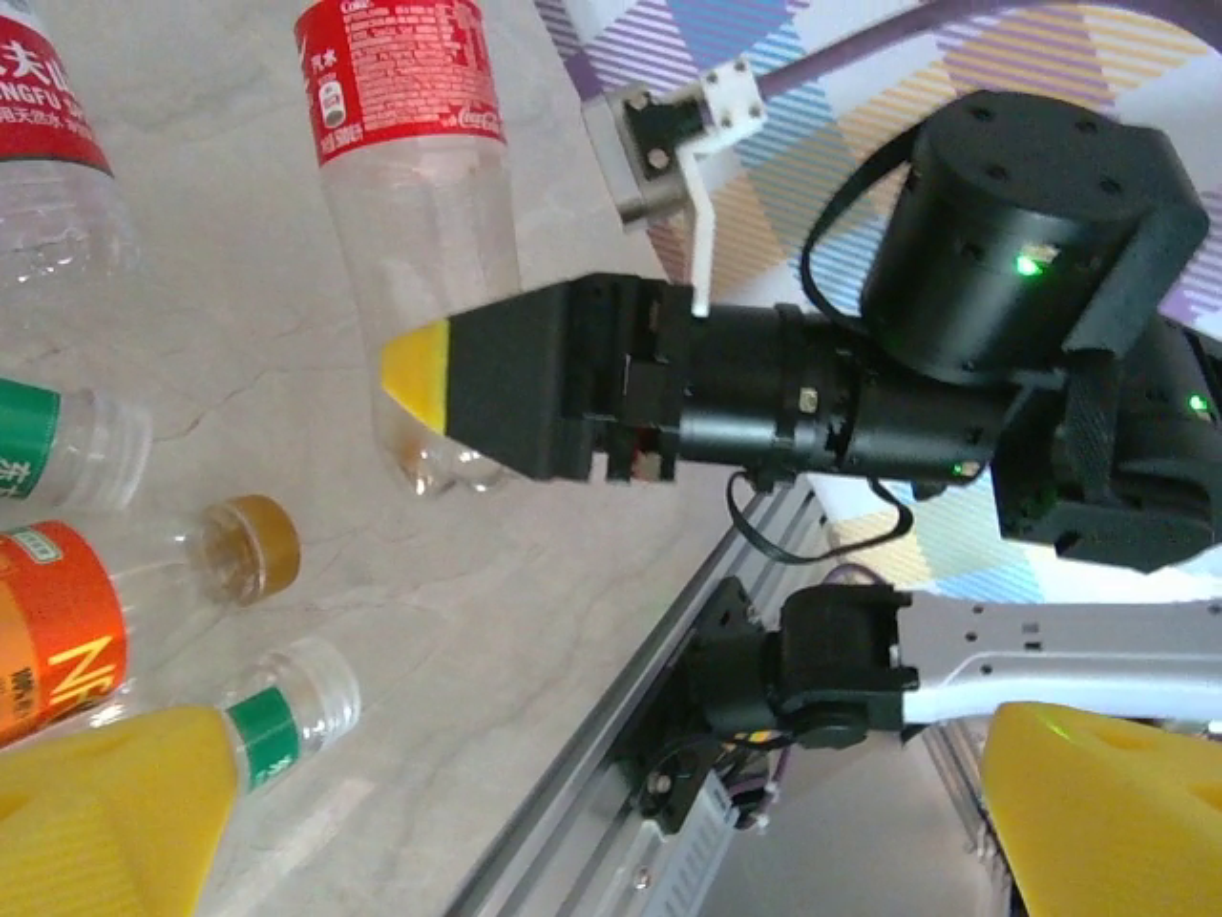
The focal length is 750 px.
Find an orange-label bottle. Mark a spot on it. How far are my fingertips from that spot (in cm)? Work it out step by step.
Where the fingertips would meet: pixel (606, 744), depth ≈ 9.3 cm
Orange-label bottle: pixel (48, 633), depth ≈ 20.3 cm
Ahead = object depth - fingertip depth = 20.3 - 9.3 = 11.0 cm
Right of the fingertips ≈ -15.2 cm
Down from the fingertips ≈ 1.2 cm
Straight-line distance = √(ahead² + right² + down²) = √(11.0² + (-15.2)² + 1.2²) = 18.8 cm
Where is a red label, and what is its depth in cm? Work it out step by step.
Position in the image: (405, 81)
Edge pixels: (306, 84), (488, 59)
Size in the image = √((488 - 306)² + (84 - 59)²) = 184 px
Real size ≈ 5.9 cm
Depth = focal length · real size / size in the image = 750 · 5.9 / 184 = 24.0 cm
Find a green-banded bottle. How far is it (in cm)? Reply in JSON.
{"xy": [289, 717], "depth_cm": 25.6}
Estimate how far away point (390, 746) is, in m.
0.335
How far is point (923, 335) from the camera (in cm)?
20.8
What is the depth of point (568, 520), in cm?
46.9
